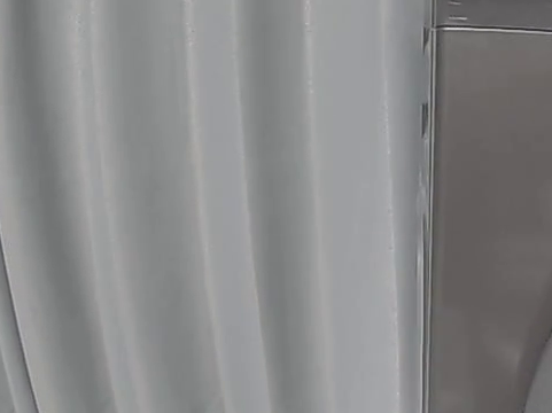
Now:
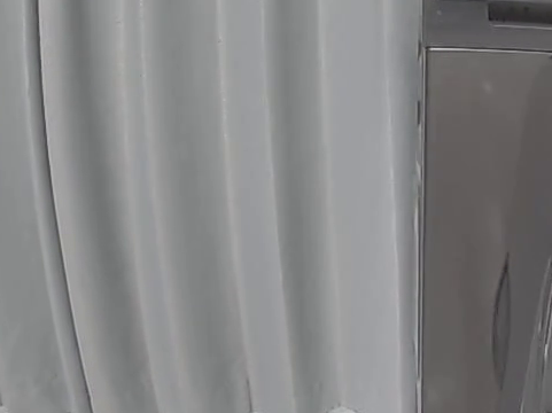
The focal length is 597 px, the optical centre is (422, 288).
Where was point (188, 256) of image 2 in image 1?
[154, 284]
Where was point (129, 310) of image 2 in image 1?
[89, 343]
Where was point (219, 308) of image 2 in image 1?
[191, 342]
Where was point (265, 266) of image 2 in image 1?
[243, 297]
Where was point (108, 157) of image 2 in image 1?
[61, 169]
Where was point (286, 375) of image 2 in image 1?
out of view
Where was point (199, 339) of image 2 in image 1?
[168, 378]
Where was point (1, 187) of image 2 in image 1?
out of view
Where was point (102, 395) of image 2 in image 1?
out of view
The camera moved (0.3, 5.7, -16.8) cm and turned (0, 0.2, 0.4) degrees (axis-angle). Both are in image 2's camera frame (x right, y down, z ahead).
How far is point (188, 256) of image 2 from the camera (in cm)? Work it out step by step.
Same point in image 1: (154, 284)
Lens distortion: too large to triangulate
Estimated depth ≈ 108.4 cm
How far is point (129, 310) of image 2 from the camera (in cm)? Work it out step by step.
Same point in image 1: (89, 343)
Lens distortion: too large to triangulate
Estimated depth ≈ 112.6 cm
